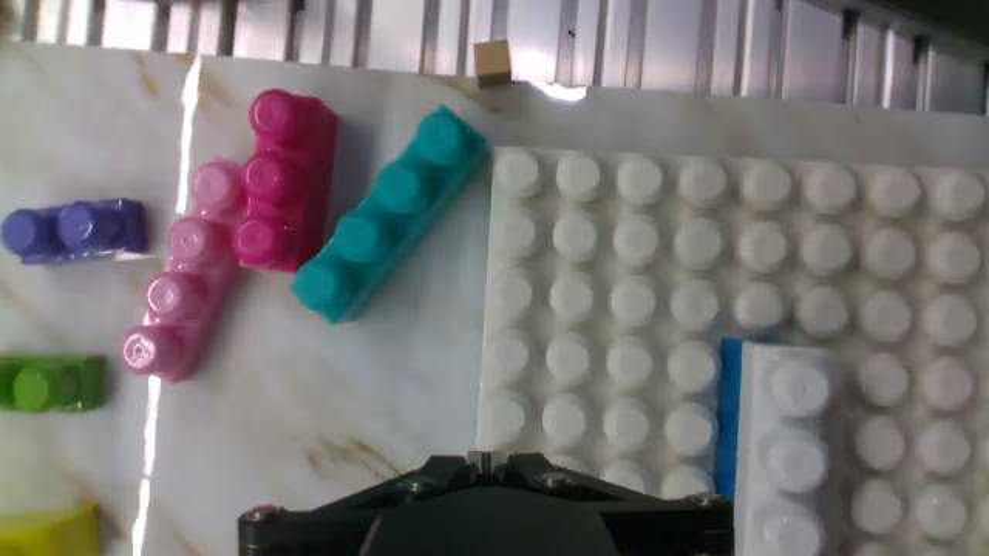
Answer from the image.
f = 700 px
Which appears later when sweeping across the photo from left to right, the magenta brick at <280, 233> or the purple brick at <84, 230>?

The magenta brick.

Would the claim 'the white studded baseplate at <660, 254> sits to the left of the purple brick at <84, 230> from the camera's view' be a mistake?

Yes.

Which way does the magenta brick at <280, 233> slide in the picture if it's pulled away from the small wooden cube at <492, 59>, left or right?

Left.

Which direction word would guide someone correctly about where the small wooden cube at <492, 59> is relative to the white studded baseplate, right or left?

Left.

